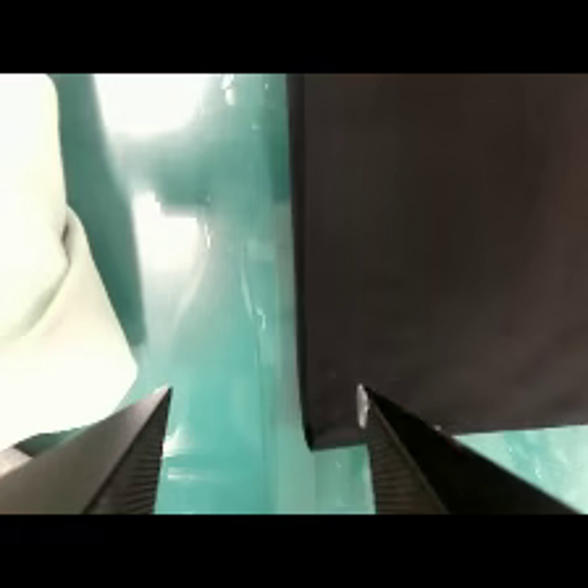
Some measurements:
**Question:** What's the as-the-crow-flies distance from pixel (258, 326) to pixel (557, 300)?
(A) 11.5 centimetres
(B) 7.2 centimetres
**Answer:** A

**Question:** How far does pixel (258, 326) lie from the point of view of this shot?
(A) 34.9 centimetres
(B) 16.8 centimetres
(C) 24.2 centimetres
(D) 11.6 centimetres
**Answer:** C

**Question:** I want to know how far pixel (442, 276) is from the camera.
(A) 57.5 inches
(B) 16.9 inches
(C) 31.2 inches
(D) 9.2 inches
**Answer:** D

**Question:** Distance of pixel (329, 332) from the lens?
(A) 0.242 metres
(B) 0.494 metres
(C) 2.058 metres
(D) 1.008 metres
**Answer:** A

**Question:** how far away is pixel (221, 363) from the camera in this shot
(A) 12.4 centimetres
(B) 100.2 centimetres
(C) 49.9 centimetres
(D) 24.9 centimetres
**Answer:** D

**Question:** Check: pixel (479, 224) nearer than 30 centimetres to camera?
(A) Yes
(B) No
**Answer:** A

